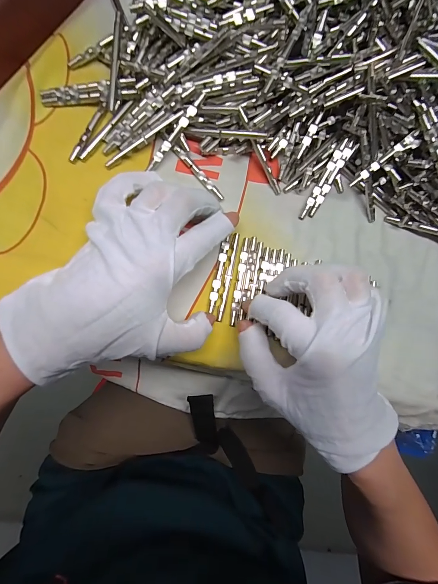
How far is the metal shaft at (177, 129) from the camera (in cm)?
21.2
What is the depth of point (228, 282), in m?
0.218
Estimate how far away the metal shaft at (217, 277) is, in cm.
22.1
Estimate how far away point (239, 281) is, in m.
0.219
